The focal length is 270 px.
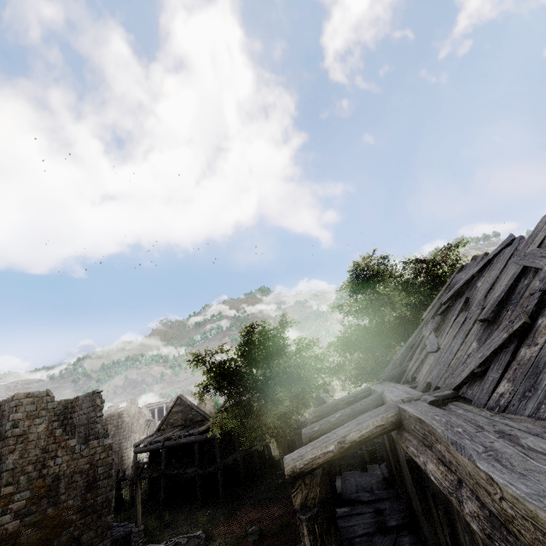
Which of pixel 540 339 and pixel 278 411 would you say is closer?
pixel 540 339

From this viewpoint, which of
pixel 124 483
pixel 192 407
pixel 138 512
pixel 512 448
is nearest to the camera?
pixel 512 448

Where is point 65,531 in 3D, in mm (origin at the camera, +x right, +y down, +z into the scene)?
(-12365, 15361, 16250)

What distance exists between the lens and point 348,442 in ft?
16.4

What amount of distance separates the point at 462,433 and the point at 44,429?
23272 millimetres

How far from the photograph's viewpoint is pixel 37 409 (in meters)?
17.4

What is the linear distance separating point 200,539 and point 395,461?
49.9 feet

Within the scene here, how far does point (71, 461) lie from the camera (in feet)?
58.1

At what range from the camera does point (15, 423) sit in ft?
53.4

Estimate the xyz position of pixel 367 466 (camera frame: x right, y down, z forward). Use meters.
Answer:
(3.89, 7.97, 11.27)

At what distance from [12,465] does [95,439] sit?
5569 millimetres

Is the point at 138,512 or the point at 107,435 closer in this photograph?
the point at 138,512

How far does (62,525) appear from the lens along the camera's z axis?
639 inches

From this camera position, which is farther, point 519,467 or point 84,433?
point 84,433

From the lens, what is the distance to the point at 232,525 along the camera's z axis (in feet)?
54.2

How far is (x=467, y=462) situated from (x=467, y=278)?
6.73m

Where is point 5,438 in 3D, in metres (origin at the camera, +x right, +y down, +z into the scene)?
(-15.83, 9.82, 16.16)

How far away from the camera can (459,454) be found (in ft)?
9.11

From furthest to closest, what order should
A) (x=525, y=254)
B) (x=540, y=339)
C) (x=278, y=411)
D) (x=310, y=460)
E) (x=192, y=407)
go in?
(x=192, y=407), (x=278, y=411), (x=525, y=254), (x=310, y=460), (x=540, y=339)

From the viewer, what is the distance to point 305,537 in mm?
4762

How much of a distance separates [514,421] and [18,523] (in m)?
23.5

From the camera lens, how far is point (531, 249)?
559 centimetres

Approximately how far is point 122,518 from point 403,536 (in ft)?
93.8
